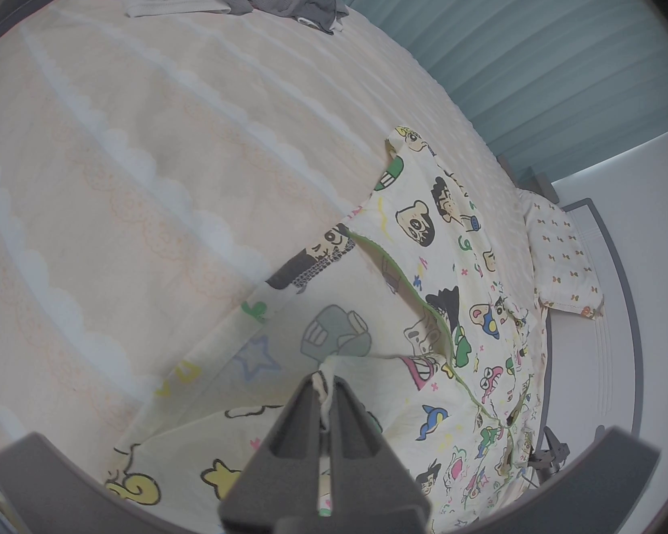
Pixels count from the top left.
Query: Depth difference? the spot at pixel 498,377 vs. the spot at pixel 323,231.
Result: 85 mm.
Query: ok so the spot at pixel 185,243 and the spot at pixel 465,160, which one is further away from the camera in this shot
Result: The spot at pixel 465,160.
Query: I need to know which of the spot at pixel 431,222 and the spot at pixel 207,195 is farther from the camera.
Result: The spot at pixel 431,222.
